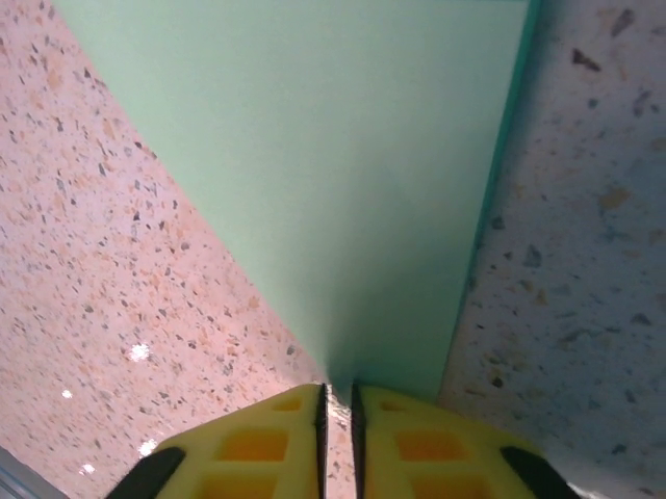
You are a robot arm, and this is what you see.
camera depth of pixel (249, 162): 3 inches
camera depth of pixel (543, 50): 2 inches
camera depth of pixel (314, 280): 3 inches
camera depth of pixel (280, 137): 3 inches
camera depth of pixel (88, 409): 6 inches
